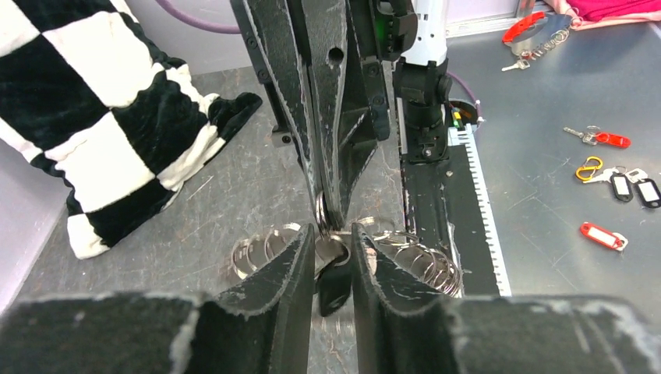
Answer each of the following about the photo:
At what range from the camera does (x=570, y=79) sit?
0.63m

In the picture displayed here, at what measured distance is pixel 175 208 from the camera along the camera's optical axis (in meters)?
0.65

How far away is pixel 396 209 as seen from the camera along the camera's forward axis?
551 millimetres

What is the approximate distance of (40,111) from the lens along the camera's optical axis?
1.772 feet

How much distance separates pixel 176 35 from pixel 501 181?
0.82 m

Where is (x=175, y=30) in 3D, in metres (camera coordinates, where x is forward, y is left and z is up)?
(0.825, 0.395, 0.389)

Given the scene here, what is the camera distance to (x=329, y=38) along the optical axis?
160 mm

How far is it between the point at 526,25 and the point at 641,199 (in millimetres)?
441

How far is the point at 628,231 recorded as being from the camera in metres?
0.46

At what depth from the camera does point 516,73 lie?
0.66 meters

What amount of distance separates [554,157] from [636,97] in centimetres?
19.5

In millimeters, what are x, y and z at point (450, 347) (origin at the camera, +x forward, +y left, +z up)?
(31, -11, -15)

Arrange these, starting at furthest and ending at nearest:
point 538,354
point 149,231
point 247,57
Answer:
point 247,57 → point 149,231 → point 538,354

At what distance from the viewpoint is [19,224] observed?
647 millimetres

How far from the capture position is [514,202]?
51.7cm

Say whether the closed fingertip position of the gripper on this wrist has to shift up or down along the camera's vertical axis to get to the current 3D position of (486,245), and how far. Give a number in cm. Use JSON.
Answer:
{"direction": "down", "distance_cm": 6.4}

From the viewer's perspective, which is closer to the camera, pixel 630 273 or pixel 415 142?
pixel 630 273

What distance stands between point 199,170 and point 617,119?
0.77 meters

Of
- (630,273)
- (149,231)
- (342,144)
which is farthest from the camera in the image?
(149,231)

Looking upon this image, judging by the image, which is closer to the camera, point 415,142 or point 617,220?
point 617,220

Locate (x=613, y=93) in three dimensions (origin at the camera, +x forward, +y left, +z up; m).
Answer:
(0.590, -0.492, 0.167)

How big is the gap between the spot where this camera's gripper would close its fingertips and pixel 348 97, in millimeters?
84

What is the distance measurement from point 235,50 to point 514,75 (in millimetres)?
660

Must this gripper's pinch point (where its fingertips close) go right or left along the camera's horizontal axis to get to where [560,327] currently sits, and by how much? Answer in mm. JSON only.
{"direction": "right", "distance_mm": 23}

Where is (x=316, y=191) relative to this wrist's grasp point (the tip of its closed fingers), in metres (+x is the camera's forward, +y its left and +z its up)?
(0.001, 0.006, 0.017)

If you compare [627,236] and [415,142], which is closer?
[627,236]
